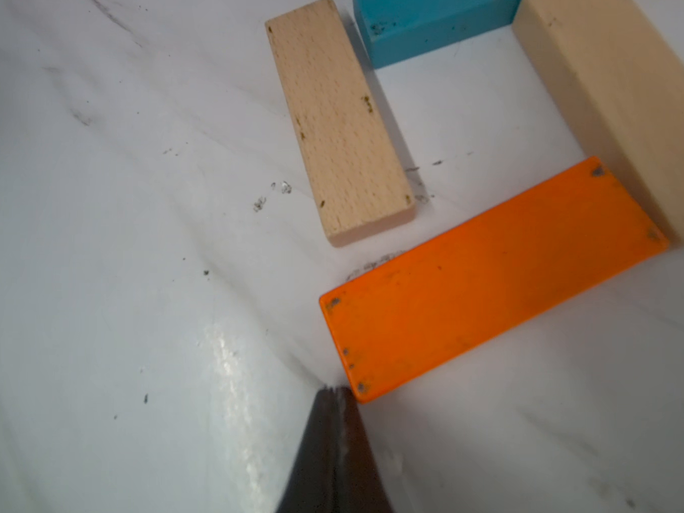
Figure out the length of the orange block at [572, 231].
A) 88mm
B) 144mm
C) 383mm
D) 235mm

A

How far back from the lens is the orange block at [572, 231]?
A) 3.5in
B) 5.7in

A

